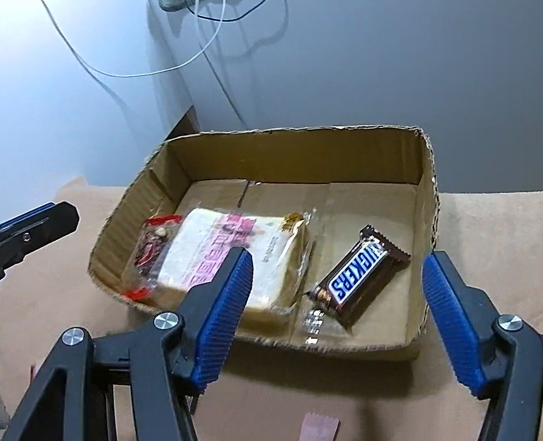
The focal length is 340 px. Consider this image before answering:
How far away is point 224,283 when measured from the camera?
101 millimetres

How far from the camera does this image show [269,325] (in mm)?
229

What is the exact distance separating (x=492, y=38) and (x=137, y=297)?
0.64 meters

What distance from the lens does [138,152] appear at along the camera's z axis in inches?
26.28

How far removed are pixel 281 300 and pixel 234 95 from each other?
63.1 cm

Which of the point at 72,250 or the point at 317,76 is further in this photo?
the point at 317,76

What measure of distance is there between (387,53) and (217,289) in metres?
0.59

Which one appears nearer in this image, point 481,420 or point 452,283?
point 452,283

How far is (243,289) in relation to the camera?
0.11 m

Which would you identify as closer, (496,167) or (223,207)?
(223,207)

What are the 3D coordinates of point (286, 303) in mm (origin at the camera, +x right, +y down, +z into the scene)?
(8, 55, 220)

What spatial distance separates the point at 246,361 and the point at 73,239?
298 millimetres

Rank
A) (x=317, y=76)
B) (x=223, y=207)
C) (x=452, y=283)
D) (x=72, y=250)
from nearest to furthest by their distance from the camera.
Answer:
(x=452, y=283) < (x=223, y=207) < (x=72, y=250) < (x=317, y=76)

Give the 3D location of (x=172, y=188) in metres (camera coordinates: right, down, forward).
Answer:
(-0.106, -0.032, 0.347)

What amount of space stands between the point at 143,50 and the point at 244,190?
1.666 feet

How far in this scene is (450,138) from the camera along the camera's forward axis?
627 mm

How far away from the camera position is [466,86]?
1.713 ft

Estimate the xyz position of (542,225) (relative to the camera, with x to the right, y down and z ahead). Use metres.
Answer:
(0.216, 0.013, 0.207)

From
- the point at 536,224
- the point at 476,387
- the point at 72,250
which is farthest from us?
the point at 72,250

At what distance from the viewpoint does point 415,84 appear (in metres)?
0.56

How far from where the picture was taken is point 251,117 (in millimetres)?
778

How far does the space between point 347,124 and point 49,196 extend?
615 millimetres

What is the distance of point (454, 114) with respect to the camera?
1.901 feet
